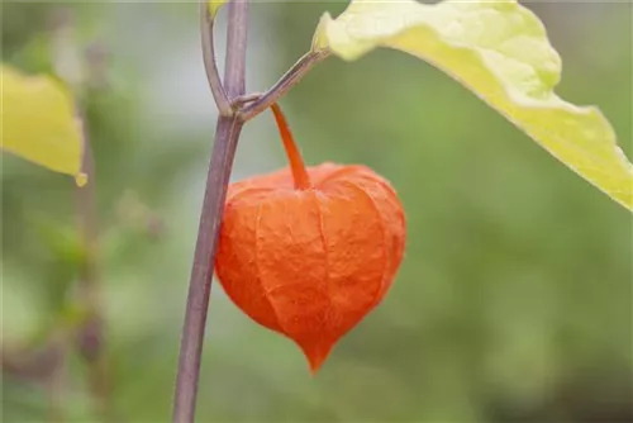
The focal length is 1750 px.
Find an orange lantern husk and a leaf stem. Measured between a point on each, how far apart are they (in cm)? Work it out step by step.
Orange lantern husk: pixel (309, 247), depth ≈ 41.1 cm
Leaf stem: pixel (282, 84), depth ≈ 38.4 cm
Offset across the image ≈ 3.7 cm
Depth offset = 41.1 - 38.4 = 2.7 cm
Distance = √(offset across the image² + depth offset²) = √(3.7² + 2.7²) = 4.6 cm
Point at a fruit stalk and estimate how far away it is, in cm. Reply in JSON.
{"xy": [291, 150], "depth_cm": 43.7}
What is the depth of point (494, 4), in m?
0.37
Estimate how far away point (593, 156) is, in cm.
36.1
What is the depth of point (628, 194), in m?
0.37
